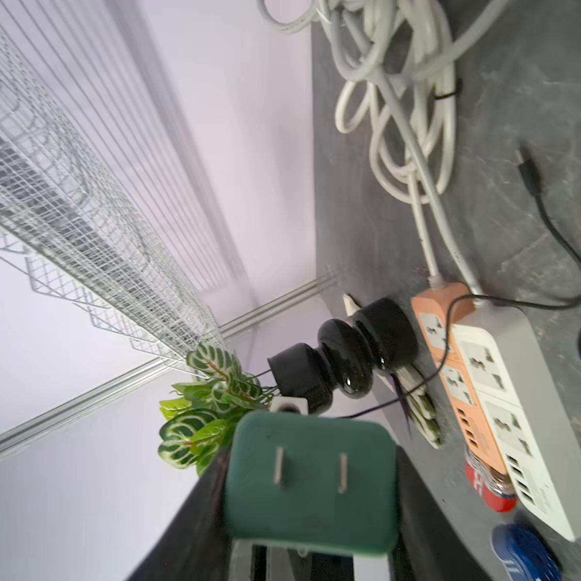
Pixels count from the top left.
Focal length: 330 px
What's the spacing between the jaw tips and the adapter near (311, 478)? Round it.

About 2 cm straight-line.

